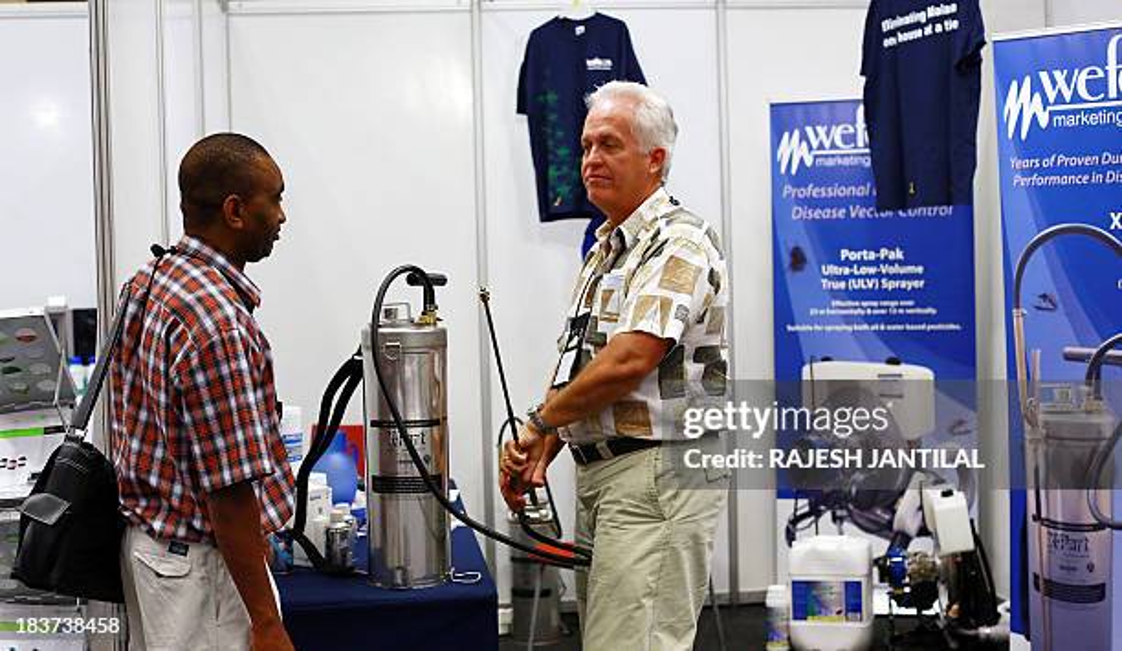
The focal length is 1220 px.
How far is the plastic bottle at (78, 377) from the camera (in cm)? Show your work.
Edge pixels: (76, 356), (76, 398)
Real size ≈ 13.5 cm
Apparent size = 398 − 356 = 42 px
Distance = focal length × real size / apparent size = 1220 × 13.5 / 42 = 392.1 cm
